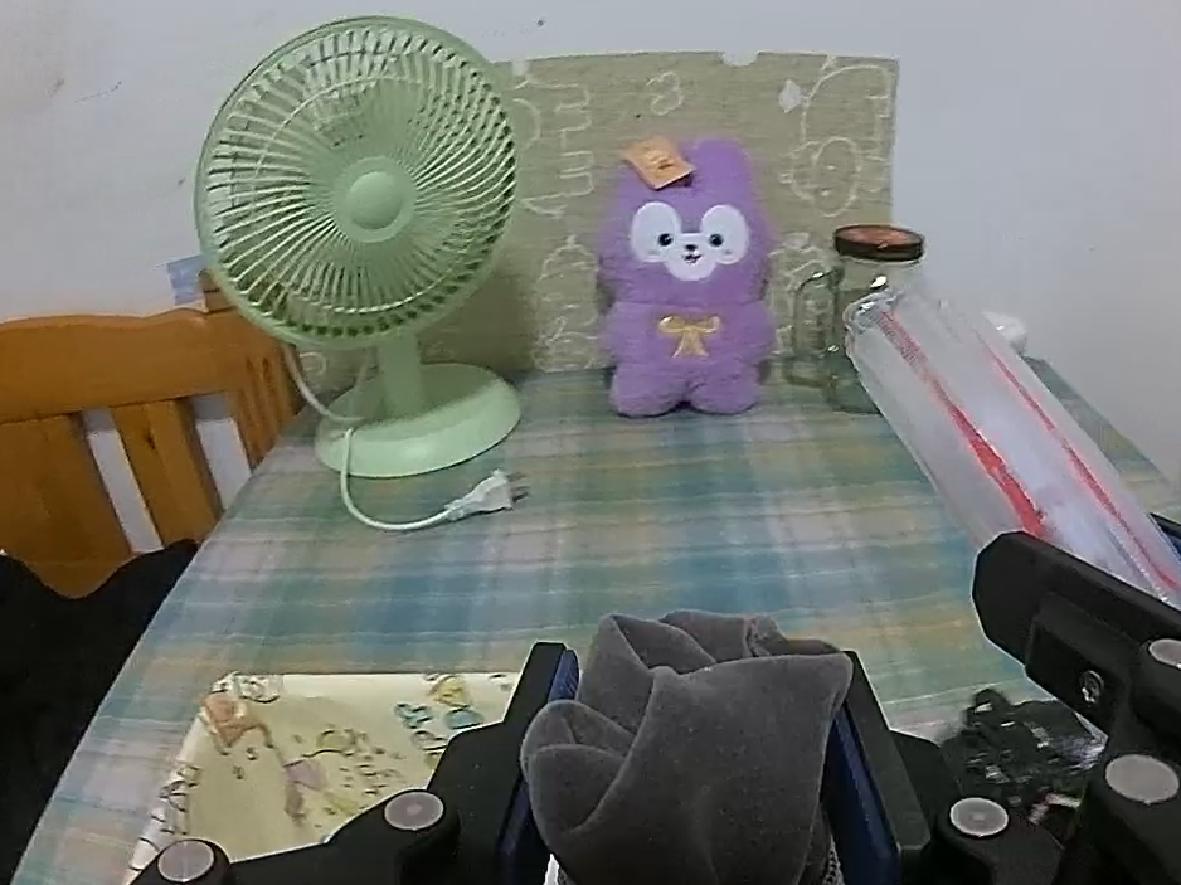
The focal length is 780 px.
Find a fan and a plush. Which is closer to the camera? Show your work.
Fan: at (360, 168), depth ≈ 39.9 cm
Plush: at (689, 332), depth ≈ 57.8 cm
Comparison: 39.9 < 57.8
Closer to the camera: fan
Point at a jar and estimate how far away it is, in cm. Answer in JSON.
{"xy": [870, 253], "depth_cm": 55.0}
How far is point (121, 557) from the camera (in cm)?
73.9
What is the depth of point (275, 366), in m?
0.634
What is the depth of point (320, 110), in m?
0.383
